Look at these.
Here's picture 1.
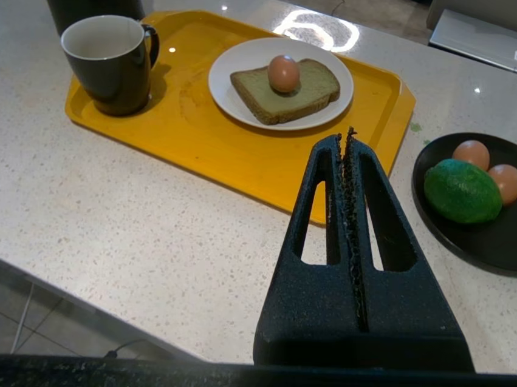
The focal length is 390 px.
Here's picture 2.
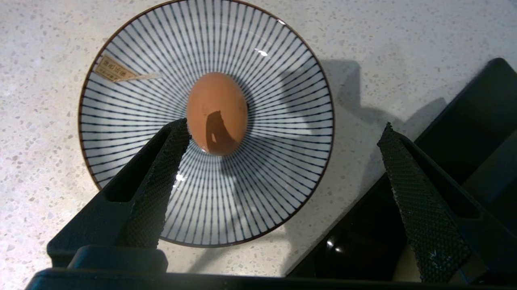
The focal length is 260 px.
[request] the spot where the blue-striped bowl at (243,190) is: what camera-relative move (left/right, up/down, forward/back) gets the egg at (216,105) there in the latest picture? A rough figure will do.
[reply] 14 millimetres to the right, 61 millimetres down, 46 millimetres forward.
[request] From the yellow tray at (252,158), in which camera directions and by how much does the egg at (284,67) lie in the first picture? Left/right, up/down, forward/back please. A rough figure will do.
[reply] 39 millimetres to the right, 120 millimetres up, 31 millimetres forward.
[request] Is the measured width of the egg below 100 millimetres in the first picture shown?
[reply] Yep.
